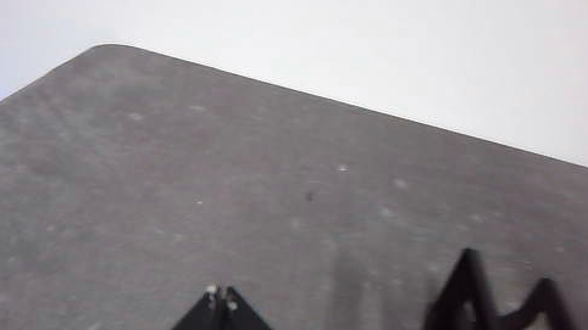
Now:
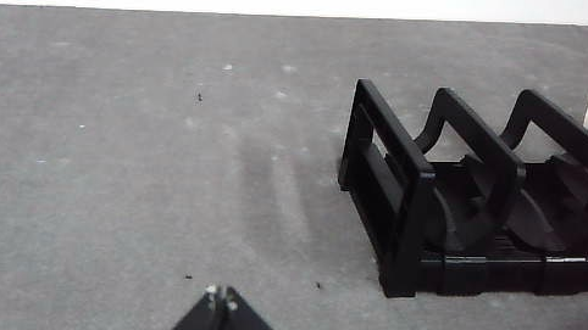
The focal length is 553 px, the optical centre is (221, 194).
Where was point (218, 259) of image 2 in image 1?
out of view
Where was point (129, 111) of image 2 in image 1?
[244, 197]
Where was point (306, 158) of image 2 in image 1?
[397, 293]
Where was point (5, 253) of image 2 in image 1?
[114, 320]
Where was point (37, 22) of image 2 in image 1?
[181, 79]
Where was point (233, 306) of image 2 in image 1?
on the gripper
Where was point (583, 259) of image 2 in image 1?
out of view
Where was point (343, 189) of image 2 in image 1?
out of view
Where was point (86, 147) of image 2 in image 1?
[199, 227]
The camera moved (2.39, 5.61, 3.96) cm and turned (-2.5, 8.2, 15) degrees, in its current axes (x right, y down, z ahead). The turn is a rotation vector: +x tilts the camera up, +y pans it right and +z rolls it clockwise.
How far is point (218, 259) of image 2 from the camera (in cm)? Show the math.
In image 1: out of view, so can't triangulate
Depth ≈ 32.0 cm
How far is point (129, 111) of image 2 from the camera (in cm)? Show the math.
In image 1: (244, 197)
Lens distortion: small
With the camera's turn undone = (244, 197) rotated by (2.5, -8.2, -15) degrees = (162, 177)
Parallax in y = 177 − 111 = 66 px
Pixels from centre = 177 − 194 = -17 px
Depth = (focal length × move down − pixels from centre × move ahead) / parallax = (553 × 5.61 − (-17) × 3.96) / 66 = (3102.33 − (-67.32)) / 66 = 3169.65 / 66 = 48.0 cm
